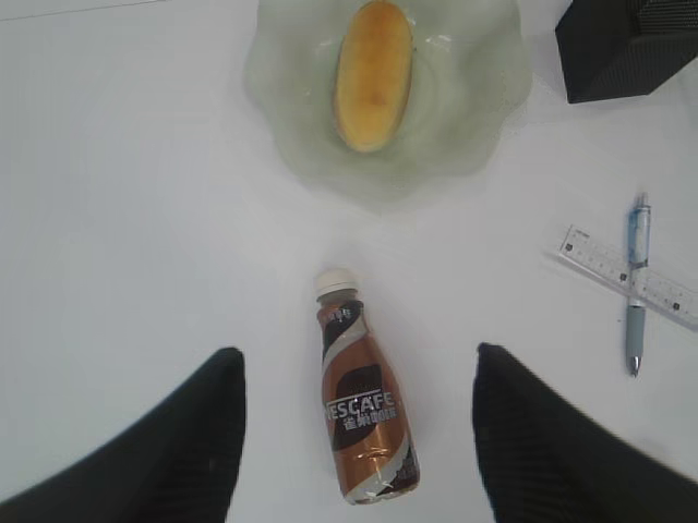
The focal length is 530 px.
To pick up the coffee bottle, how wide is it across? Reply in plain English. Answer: My estimate is 0.055 m.
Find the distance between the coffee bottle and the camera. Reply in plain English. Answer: The camera is 0.370 m from the coffee bottle.
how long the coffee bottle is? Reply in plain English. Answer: Somewhere around 0.164 m.
